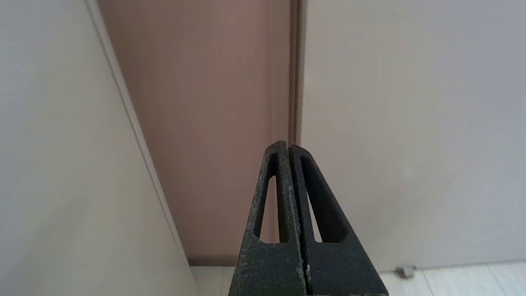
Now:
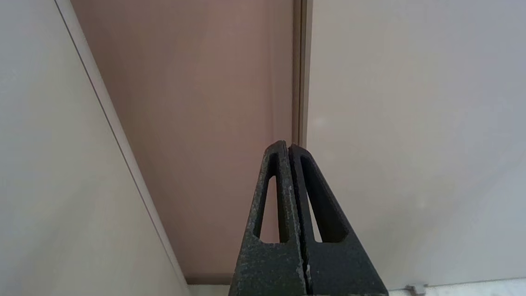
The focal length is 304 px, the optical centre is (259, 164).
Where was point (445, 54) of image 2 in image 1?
[427, 47]
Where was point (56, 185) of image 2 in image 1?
[83, 156]
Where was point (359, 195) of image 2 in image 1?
[351, 178]
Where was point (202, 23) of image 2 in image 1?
[209, 17]
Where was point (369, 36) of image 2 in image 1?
[359, 30]
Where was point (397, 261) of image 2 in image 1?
[388, 244]
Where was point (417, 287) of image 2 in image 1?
[406, 269]
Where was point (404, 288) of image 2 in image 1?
[394, 270]
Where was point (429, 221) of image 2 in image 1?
[416, 205]
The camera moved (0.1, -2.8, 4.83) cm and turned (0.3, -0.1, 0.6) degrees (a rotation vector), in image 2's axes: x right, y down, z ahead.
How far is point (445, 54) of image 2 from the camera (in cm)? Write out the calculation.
Same point in image 1: (427, 47)
Lens distortion: small
Corrected for the turn = (427, 47) rotated by (-0.3, 0.1, -0.6) degrees = (426, 47)
Disparity in x = 426 - 445 = -19 px
Pixels from centre = 426 - 259 = 167 px
Depth = (focal length × move right - pixels from centre × move ahead) / disparity = (304 × 0.1 - 167 × 4.83) / (-19) = (30.4 - 806.61) / (-19) = -776.21 / (-19) = 40.9 cm
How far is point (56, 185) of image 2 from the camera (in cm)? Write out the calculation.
Same point in image 1: (83, 156)
Lens distortion: small
Corrected for the turn = (83, 156) rotated by (-0.3, 0.1, -0.6) degrees = (84, 159)
Disparity in x = 84 - 56 = 28 px
Pixels from centre = 84 - 259 = -175 px
Depth = (focal length × move right - pixels from centre × move ahead) / disparity = (304 × 0.1 - (-175) × 4.83) / 28 = (30.4 - (-845.25)) / 28 = 875.65 / 28 = 31.3 cm
